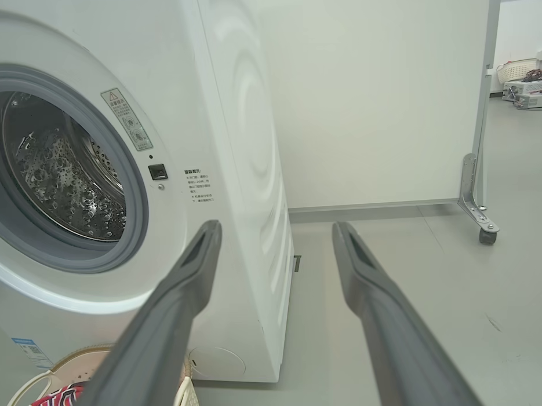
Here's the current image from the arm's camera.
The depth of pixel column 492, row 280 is 26.6 in.
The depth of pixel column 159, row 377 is 2.0 in.
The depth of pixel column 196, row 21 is 10.9 in.
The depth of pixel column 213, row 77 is 12.2 in.
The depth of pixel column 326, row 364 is 21.7 in.
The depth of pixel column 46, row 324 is 19.7 in.
